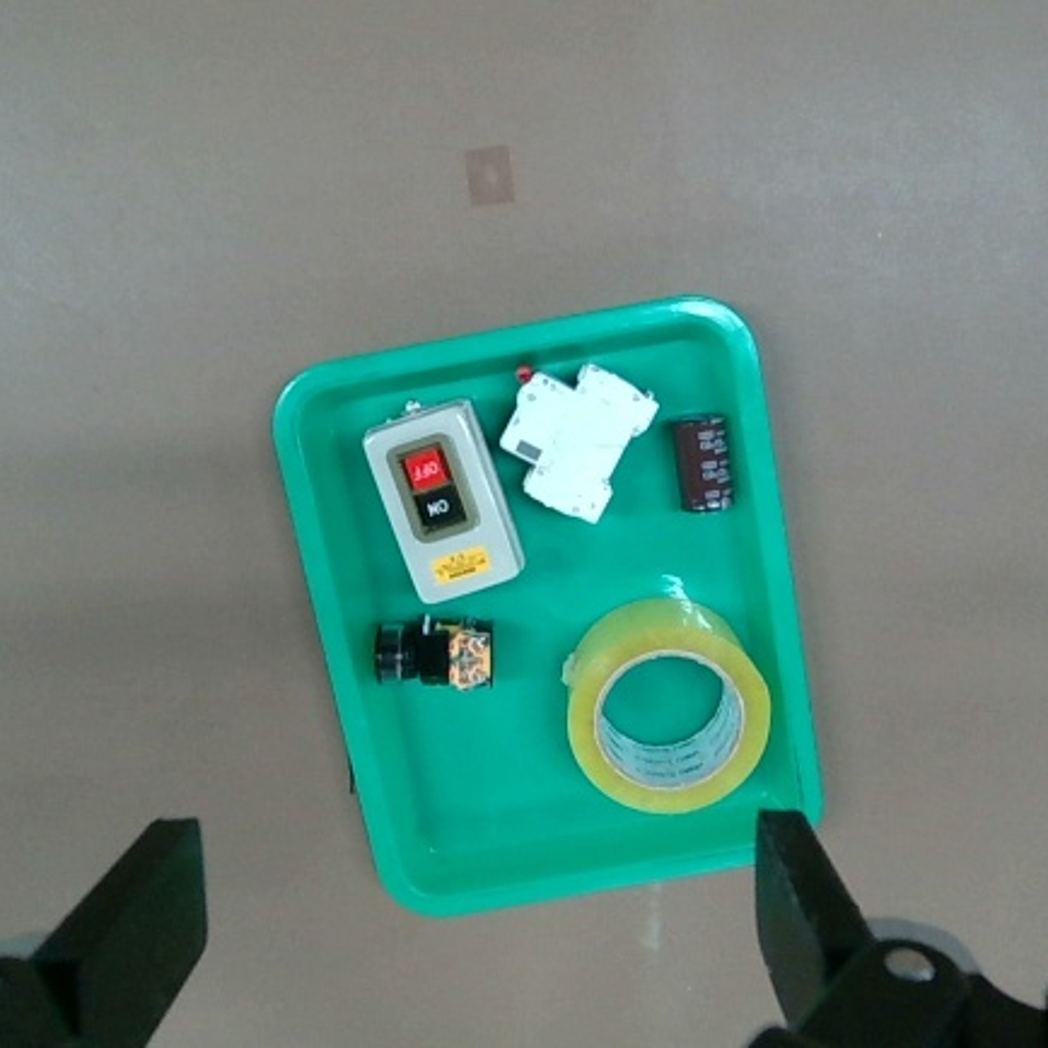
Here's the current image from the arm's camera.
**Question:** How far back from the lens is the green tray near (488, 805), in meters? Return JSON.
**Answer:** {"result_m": 0.573}

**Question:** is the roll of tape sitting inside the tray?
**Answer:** Yes, it's in there.

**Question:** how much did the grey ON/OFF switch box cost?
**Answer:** I can't tell its price from a photo.

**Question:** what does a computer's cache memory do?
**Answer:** It keeps frequently used data close to the processor so it can be reached faster.

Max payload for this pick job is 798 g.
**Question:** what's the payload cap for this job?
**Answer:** The payload cap is 798 g.

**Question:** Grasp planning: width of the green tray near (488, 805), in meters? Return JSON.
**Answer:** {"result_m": 0.263}

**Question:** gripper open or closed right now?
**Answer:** It's open, with a wide gap between the two black jaws.

